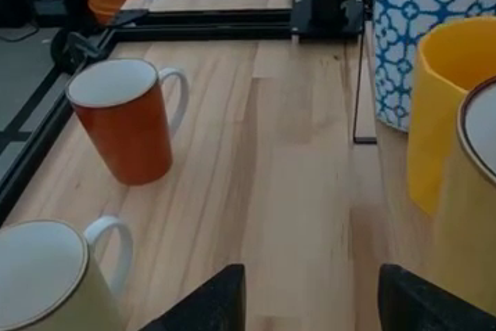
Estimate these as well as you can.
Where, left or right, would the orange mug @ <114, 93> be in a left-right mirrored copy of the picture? right
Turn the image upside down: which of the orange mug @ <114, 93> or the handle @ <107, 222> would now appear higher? the handle
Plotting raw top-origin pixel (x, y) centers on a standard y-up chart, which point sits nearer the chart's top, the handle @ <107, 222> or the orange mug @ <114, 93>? the handle
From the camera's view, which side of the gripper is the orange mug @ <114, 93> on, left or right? left
